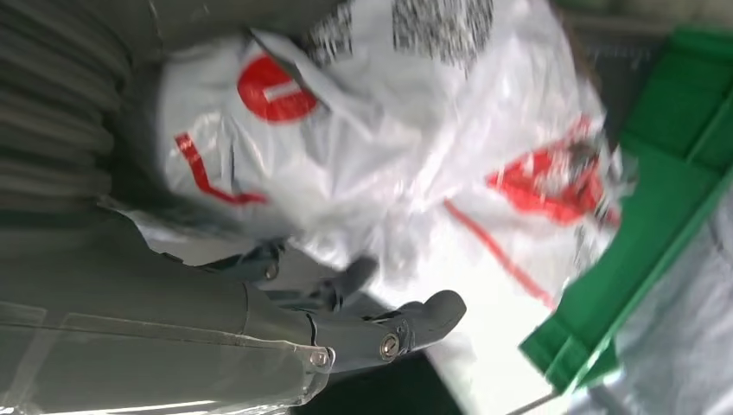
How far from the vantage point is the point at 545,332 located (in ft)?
1.307

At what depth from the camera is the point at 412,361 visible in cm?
33.6

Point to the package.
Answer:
[389, 164]

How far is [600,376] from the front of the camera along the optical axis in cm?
39.7
